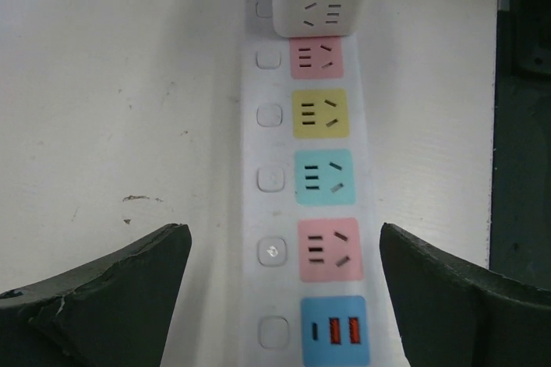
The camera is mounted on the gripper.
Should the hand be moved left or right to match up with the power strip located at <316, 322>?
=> Right
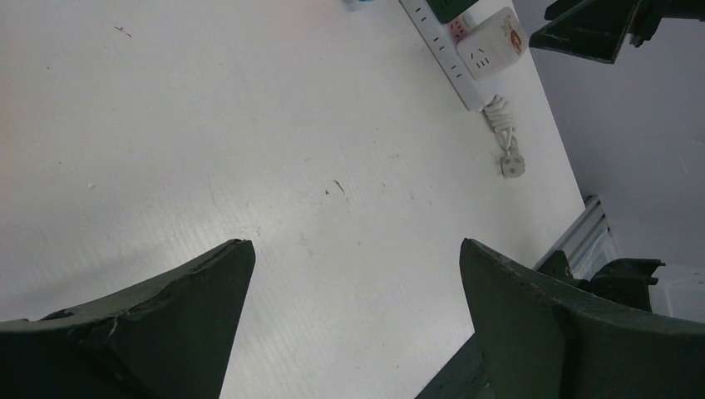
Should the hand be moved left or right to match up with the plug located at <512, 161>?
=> Right
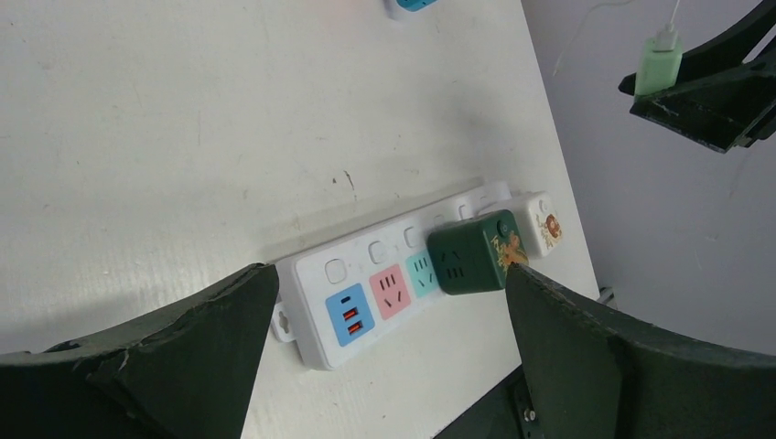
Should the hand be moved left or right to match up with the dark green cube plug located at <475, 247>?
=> Right
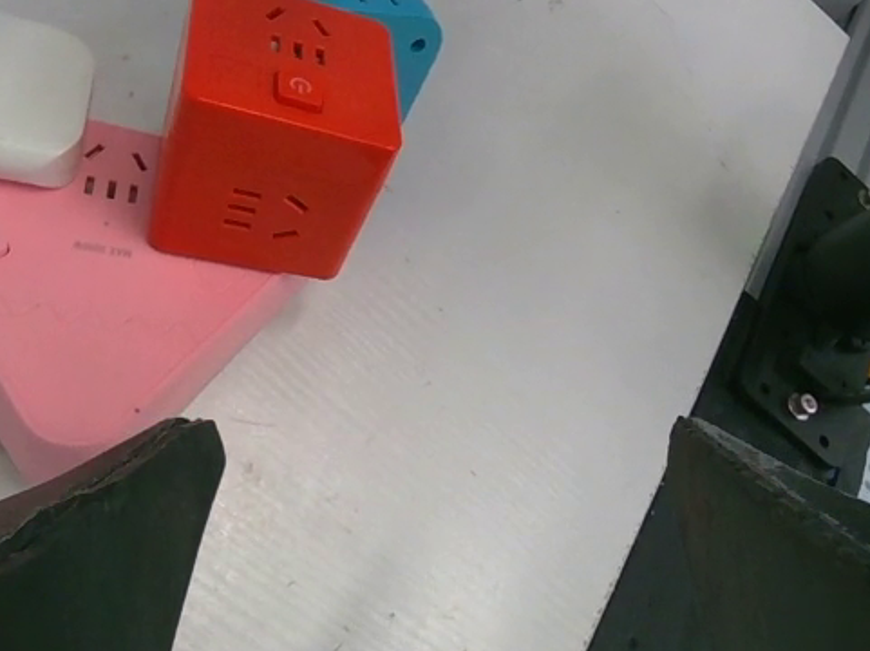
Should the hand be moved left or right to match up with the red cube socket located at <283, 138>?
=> Left
